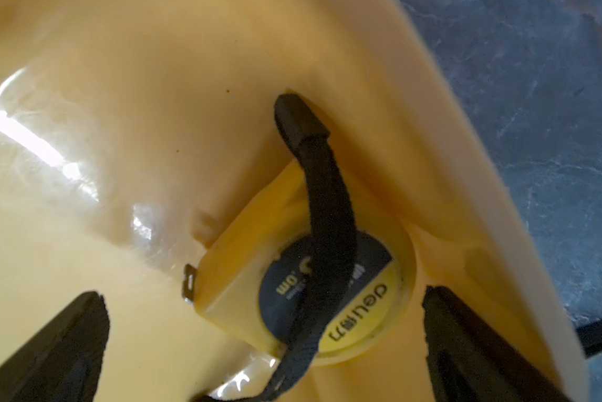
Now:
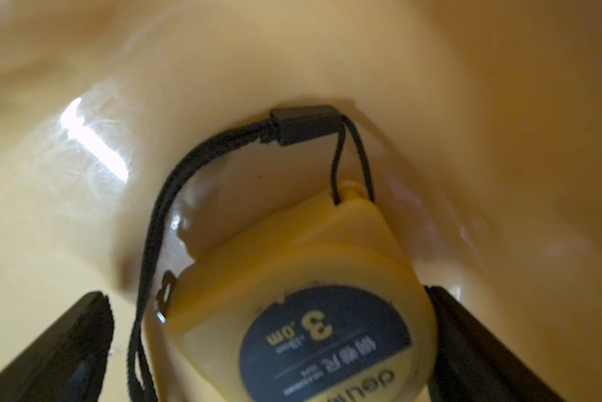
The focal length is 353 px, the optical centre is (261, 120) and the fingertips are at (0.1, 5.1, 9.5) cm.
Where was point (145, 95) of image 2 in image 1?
[62, 86]
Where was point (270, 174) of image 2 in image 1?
[187, 147]
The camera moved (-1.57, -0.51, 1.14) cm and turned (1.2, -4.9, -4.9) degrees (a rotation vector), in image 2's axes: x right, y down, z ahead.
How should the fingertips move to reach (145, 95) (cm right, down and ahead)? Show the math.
In image 1: (62, 86)
Lens distortion: small
Corrected for the turn = (62, 86) rotated by (-1.2, 4.9, 4.9) degrees = (103, 80)
Parallax in x = 103 − 145 = -42 px
Pixels from centre = 103 − 261 = -158 px
Depth = (focal length × move right − pixels from centre × move ahead) / parallax = (353 × (-1.57) − (-158) × 1.14) / (-42) = (-554.21 − (-180.12)) / (-42) = -374.09 / (-42) = 8.9 cm
Right of the camera = (x − centre x) × depth / focal length = (145 − 261) × 8.9 / 353 = -2.9 cm
Down from the camera = (y − centre y) × depth / focal length = (95 − 120) × 8.9 / 353 = -0.6 cm
Offset = (right, down, depth) − fingertips = (-2.9, -0.6, 8.9) − (0.1, 5.1, 9.5) = (-3.0, -5.7, -0.6) cm
Between the fingers? no
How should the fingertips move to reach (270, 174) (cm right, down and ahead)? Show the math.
In image 1: (187, 147)
Lens distortion: small
Corrected for the turn = (187, 147) rotated by (-1.2, 4.9, 4.9) degrees = (216, 149)
Parallax in x = 216 − 270 = -54 px
Pixels from centre = 216 − 261 = -45 px
Depth = (focal length × move right − pixels from centre × move ahead) / parallax = (353 × (-1.57) − (-45) × 1.14) / (-54) = (-554.21 − (-51.3)) / (-54) = -502.91 / (-54) = 9.3 cm
Right of the camera = (x − centre x) × depth / focal length = (270 − 261) × 9.3 / 353 = 0.2 cm
Down from the camera = (y − centre y) × depth / focal length = (174 − 120) × 9.3 / 353 = 1.4 cm
Offset = (right, down, depth) − fingertips = (0.2, 1.4, 9.3) − (0.1, 5.1, 9.5) = (0.1, -3.7, -0.2) cm
Between the fingers? no
